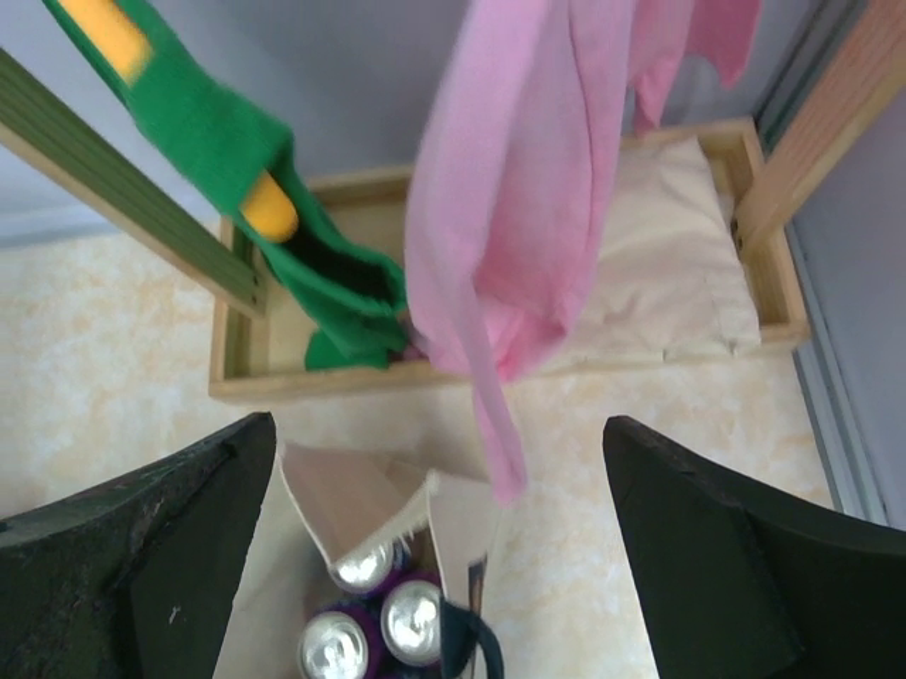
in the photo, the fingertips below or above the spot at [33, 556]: Above
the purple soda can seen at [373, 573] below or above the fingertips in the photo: Below
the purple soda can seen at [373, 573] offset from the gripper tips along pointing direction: 6 cm
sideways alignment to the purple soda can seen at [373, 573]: Left 6 cm
